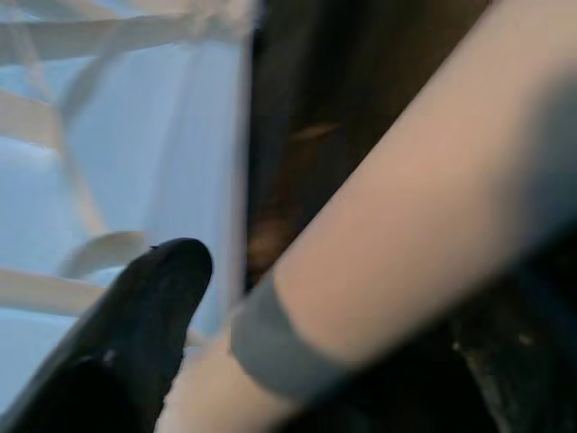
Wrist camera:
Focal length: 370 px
Of the two, the surface at (258, 408) and the surface at (438, 224), the one nearest the camera is the surface at (438, 224).
The surface at (350, 348) is at a depth of 8.3 cm.
The surface at (364, 363) has a depth from the camera of 8.5 cm.
The Euclidean distance from the surface at (364, 363) to the surface at (357, 303) measures 1.7 cm.
The surface at (353, 225) has a depth from the camera of 7.9 cm.
The distance from the camera to the surface at (357, 303) is 7.9 cm.
The distance from the camera to the surface at (179, 325) comes out to 7.8 cm.
